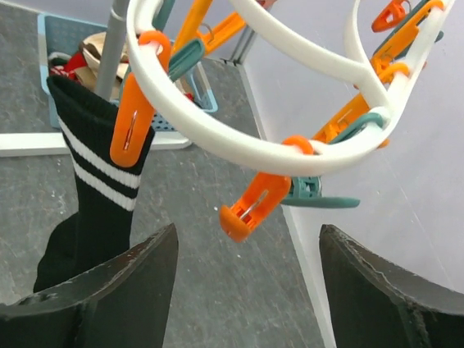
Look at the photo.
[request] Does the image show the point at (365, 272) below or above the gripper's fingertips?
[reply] Below.
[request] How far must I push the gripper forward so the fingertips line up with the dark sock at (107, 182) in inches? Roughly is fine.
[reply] Around 2 in.
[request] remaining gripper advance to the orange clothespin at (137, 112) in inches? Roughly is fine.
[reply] Around 2 in.
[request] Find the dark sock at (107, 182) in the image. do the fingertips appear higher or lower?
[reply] Lower.
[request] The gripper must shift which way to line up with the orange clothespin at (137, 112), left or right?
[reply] Left.
